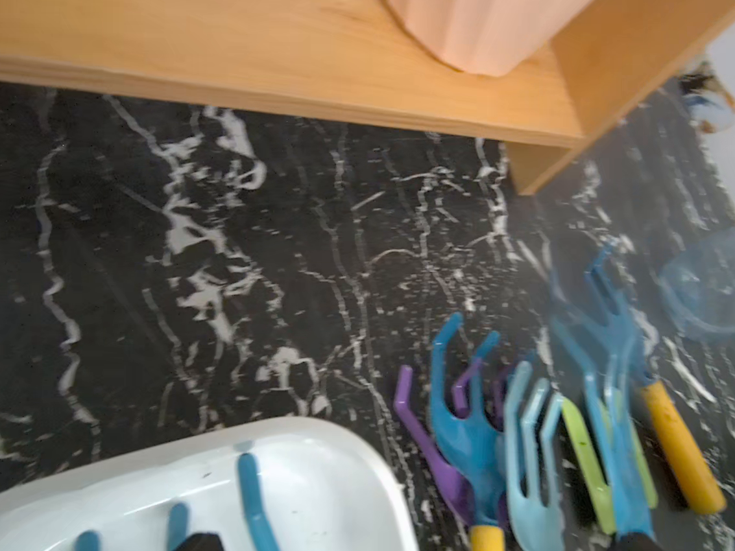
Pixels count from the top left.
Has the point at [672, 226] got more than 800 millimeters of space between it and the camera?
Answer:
Nope.
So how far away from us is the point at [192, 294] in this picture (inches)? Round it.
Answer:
Roughly 9 inches.
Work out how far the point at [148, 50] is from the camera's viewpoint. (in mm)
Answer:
Roughly 187 millimeters.
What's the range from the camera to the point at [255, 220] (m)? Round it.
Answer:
Roughly 0.26 meters.
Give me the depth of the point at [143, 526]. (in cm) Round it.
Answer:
Roughly 19 centimeters.
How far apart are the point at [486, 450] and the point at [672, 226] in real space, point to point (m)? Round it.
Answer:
Roughly 0.34 meters.
